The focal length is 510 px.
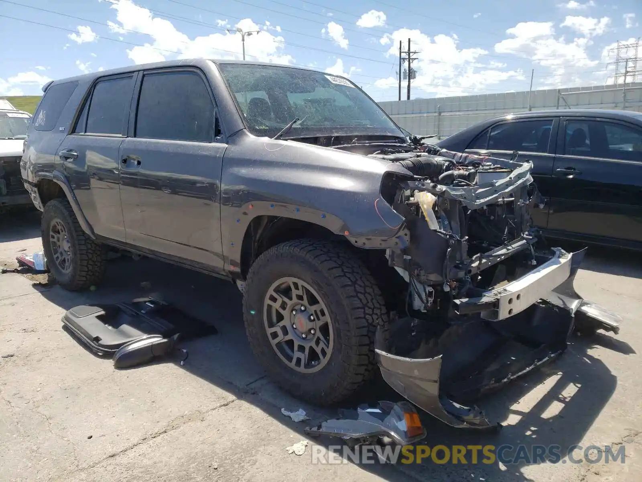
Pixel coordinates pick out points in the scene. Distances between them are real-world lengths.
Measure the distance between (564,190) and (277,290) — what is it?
4038mm

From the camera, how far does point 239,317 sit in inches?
173

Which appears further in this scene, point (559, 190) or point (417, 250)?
point (559, 190)

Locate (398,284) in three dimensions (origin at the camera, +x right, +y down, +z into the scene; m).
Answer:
(0.45, 0.25, 2.95)

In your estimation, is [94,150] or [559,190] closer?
[94,150]

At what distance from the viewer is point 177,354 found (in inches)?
144

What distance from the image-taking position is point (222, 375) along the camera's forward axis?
335cm

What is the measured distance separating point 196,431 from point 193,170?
1624mm

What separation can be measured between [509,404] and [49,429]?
258 cm

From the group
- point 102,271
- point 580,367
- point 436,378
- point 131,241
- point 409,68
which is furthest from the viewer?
point 409,68

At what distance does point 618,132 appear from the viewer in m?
5.46

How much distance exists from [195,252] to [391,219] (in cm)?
160

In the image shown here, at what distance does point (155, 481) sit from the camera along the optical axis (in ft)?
7.68

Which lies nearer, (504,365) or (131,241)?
(504,365)

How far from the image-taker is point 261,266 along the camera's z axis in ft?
9.82

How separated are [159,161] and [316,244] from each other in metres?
1.49

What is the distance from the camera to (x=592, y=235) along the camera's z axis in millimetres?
5484

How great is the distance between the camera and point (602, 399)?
9.81 ft

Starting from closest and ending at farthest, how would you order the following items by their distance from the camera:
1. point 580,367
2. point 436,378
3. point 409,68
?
point 436,378 < point 580,367 < point 409,68

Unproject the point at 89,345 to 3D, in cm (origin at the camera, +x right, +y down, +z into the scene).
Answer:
(-169, 77, 372)

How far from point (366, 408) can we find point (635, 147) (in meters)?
4.45

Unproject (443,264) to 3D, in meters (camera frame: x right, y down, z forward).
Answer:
(0.60, 0.11, 2.48)

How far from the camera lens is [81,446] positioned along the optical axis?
262cm
